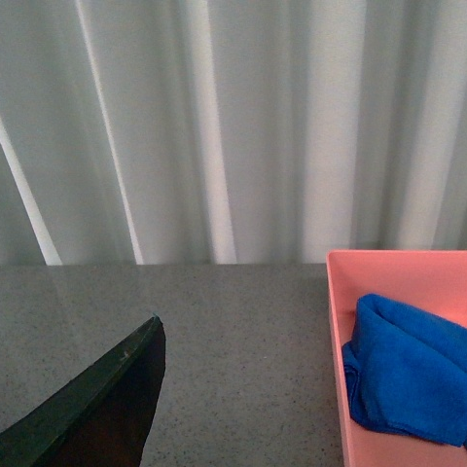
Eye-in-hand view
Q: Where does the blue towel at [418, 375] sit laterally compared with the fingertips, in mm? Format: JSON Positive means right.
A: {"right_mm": 124}
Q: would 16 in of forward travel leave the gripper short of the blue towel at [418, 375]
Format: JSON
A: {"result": false}
